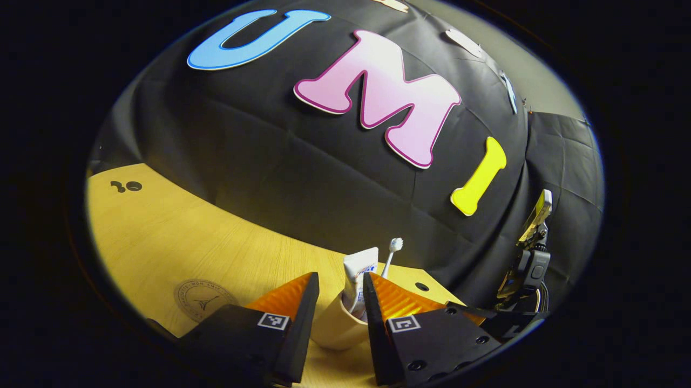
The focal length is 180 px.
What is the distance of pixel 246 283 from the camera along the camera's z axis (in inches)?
7.78

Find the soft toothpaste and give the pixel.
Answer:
[359, 269]

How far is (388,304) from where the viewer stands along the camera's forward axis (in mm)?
79

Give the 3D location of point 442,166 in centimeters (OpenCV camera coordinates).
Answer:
(25.9, -9.4, 39.8)

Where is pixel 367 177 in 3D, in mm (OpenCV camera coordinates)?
(50, -50, 372)

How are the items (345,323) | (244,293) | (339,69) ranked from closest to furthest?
(345,323) < (244,293) < (339,69)

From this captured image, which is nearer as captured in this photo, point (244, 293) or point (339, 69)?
point (244, 293)

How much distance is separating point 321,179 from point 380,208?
0.17 meters

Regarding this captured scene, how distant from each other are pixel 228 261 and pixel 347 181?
0.964 feet

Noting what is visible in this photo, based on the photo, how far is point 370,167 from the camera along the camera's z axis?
36.2 cm

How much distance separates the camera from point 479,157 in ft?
1.34

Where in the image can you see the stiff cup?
(337, 328)

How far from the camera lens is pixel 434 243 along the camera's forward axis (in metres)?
0.53

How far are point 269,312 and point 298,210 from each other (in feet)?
1.10

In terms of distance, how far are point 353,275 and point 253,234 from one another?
317 millimetres

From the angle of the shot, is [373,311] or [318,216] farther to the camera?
[318,216]

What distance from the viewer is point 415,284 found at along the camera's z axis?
46.0 cm

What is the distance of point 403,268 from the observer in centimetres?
56.5

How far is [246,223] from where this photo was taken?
381 millimetres

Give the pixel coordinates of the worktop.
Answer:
(178, 237)
